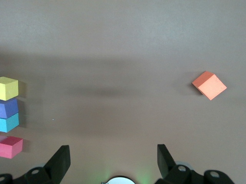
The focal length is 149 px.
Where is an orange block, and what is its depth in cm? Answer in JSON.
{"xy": [209, 85], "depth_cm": 45.5}
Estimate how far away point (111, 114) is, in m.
0.573
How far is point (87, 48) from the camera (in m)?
0.504
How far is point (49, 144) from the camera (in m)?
0.647
